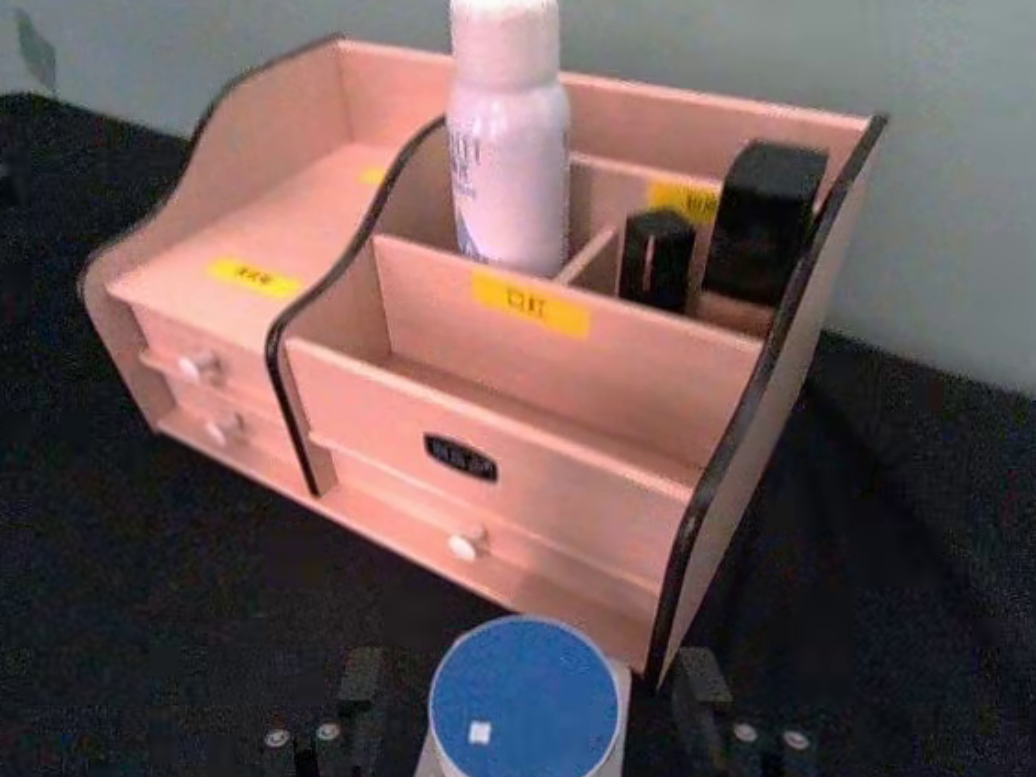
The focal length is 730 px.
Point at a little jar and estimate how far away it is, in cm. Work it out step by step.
Pixel: (526, 708)
Endpoints: (428, 720), (625, 738)
Apparent size = sqrt((625 - 428)**2 + (738 - 720)**2) = 198 px
True size ~ 5.4 cm
Distance from the camera = focal length * true size / apparent size = 730 * 5.4 / 198 = 19.9 cm
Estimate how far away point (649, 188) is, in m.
0.278
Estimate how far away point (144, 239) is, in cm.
32.5
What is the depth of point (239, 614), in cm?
29.0
